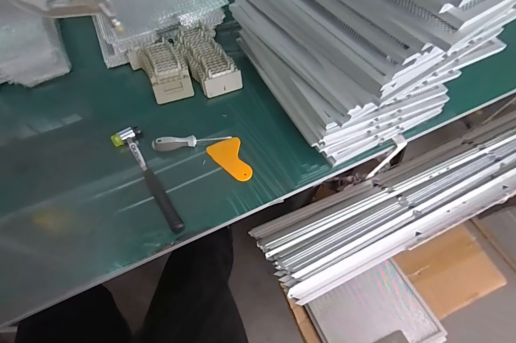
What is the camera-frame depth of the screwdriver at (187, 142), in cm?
58.9
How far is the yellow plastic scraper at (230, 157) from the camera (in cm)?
58.7
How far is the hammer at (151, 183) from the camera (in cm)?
55.6
